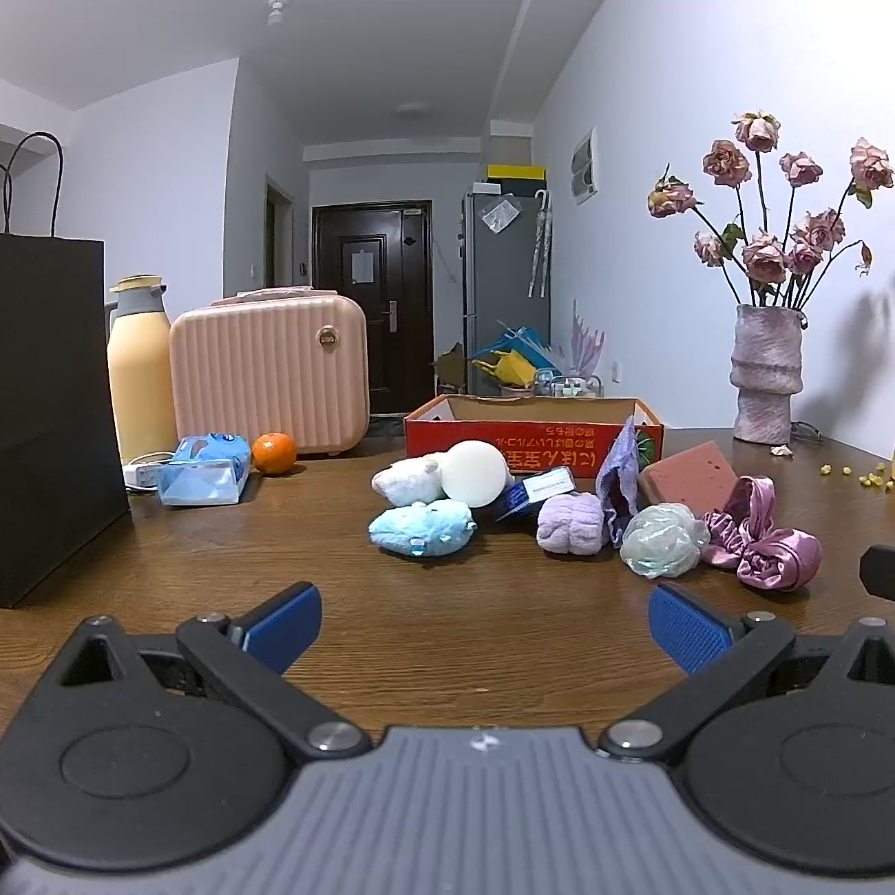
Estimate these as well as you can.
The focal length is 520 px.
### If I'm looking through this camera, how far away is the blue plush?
419 mm

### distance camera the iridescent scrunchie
347 mm

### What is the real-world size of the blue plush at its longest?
93 mm

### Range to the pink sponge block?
470 mm

